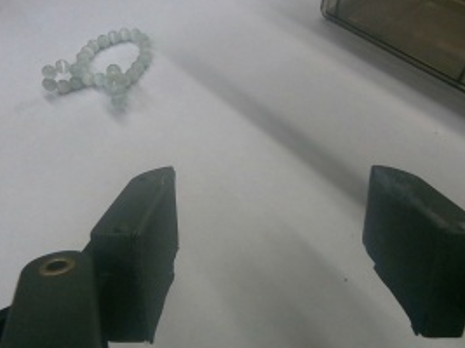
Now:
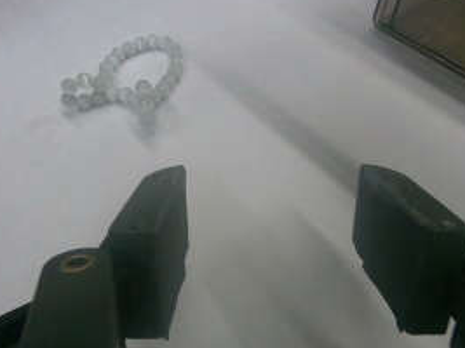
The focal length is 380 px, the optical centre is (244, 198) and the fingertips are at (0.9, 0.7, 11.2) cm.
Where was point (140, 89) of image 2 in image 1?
[110, 72]
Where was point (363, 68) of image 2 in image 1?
[311, 52]
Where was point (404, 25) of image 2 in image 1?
[347, 13]
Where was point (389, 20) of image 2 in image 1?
[334, 9]
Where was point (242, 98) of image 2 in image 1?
[204, 80]
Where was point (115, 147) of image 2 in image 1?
[91, 122]
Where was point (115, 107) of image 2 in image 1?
[91, 90]
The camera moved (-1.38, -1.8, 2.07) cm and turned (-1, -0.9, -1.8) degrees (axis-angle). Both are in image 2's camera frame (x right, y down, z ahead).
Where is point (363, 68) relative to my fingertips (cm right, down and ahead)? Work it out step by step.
Same point in image 1: (311, 52)
Lens distortion: small
Without the rotation = (311, 52) rotated by (1, 0.9, 1.8) degrees = (322, 46)
Shift in x = 322 - 363 = -41 px
Pixels from centre = 322 - 244 = 78 px
Depth = (focal length * move right - pixels from centre * move ahead) / shift = (380 * (-1.38) - 78 * 2.07) / (-41) = (-524.4 - 161.46) / (-41) = -685.86 / (-41) = 16.7 cm
Right of the camera = (x - centre x) * depth / focal length = (363 - 244) * 16.7 / 380 = 5.2 cm
Down from the camera = (y - centre y) * depth / focal length = (68 - 198) * 16.7 / 380 = -5.7 cm
From the fingertips = (right, down, depth) - fingertips = (5.2, -5.7, 16.7) - (0.9, 0.7, 11.2) = (4.3, -6.4, 5.5) cm
Between the fingers? no
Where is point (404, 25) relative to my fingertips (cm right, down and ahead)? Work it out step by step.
Same point in image 1: (347, 13)
Lens distortion: small
Without the rotation = (347, 13) rotated by (1, 0.9, 1.8) degrees = (360, 7)
Shift in x = 360 - 404 = -44 px
Pixels from centre = 360 - 244 = 116 px
Depth = (focal length * move right - pixels from centre * move ahead) / shift = (380 * (-1.38) - 116 * 2.07) / (-44) = (-524.4 - 240.12) / (-44) = -764.52 / (-44) = 17.4 cm
Right of the camera = (x - centre x) * depth / focal length = (404 - 244) * 17.4 / 380 = 7.3 cm
Down from the camera = (y - centre y) * depth / focal length = (25 - 198) * 17.4 / 380 = -7.9 cm
From the fingertips = (right, down, depth) - fingertips = (7.3, -7.9, 17.4) - (0.9, 0.7, 11.2) = (6.4, -8.6, 6.2) cm
Between the fingers? no
